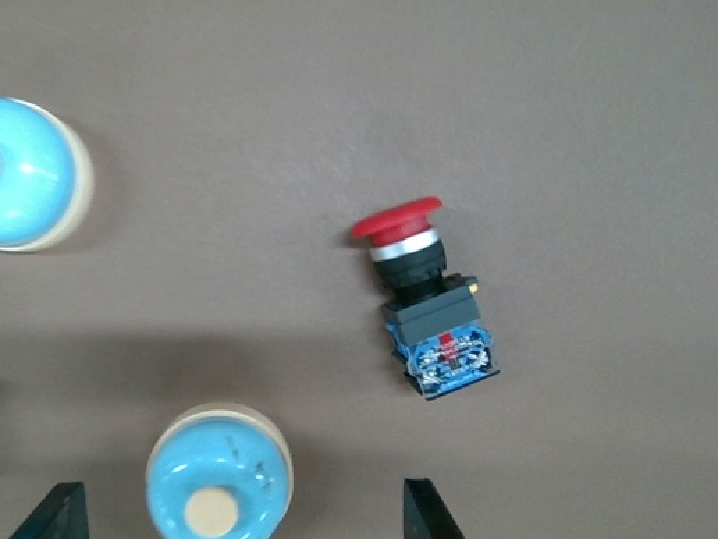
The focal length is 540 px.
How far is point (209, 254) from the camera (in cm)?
24.0
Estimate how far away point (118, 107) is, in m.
0.23
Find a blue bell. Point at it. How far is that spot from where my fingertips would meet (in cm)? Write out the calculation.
Where the fingertips would meet: at (244, 490), depth ≈ 16.4 cm
Blue bell: at (217, 482), depth ≈ 20.8 cm
Ahead = object depth - fingertip depth = 20.8 - 16.4 = 4.4 cm
Right of the fingertips ≈ -1.3 cm
Down from the fingertips ≈ 1.3 cm
Straight-line distance = √(ahead² + right² + down²) = √(4.4² + (-1.3)² + 1.3²) = 4.8 cm
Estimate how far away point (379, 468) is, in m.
0.25
